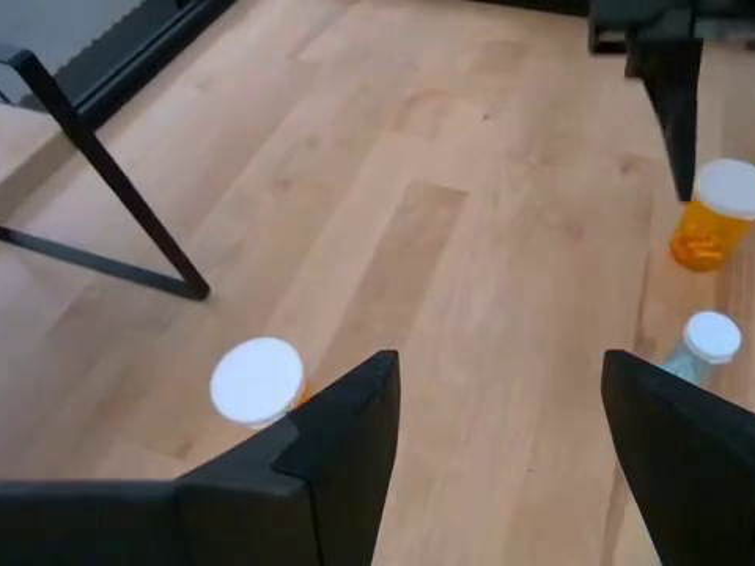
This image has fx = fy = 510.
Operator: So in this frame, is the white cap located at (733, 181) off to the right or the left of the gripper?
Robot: Right.
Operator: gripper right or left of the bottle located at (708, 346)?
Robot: Left.
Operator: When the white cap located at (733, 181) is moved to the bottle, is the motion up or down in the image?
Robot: Down.
